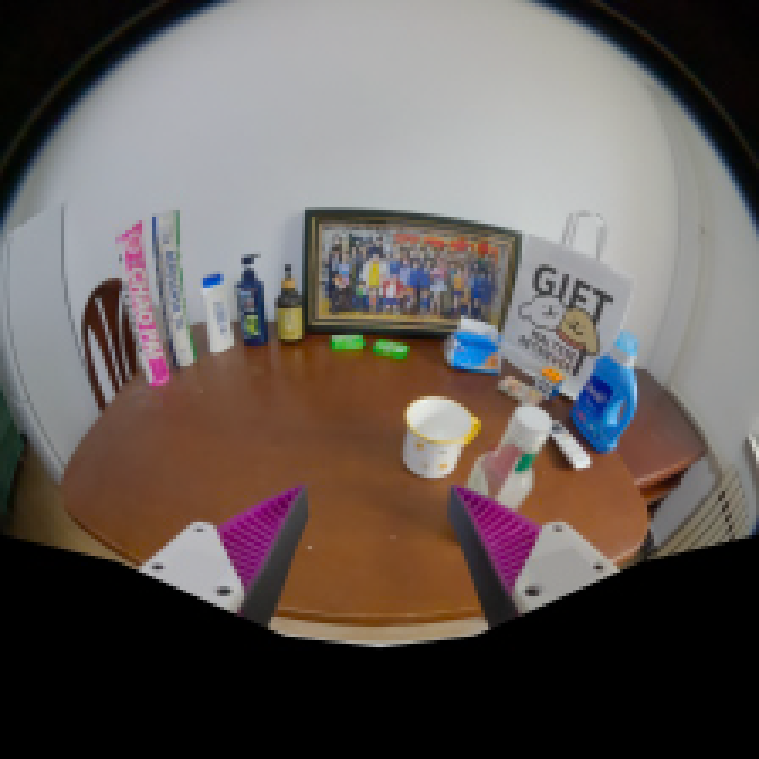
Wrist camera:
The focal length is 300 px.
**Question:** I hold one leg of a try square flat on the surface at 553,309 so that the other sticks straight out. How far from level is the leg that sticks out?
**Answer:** About 2 deg.

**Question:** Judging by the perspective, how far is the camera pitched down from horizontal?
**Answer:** About 34 deg.

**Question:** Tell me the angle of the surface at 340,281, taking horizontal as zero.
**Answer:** About 79 deg.

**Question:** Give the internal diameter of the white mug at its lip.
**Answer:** About 8.7 centimetres.

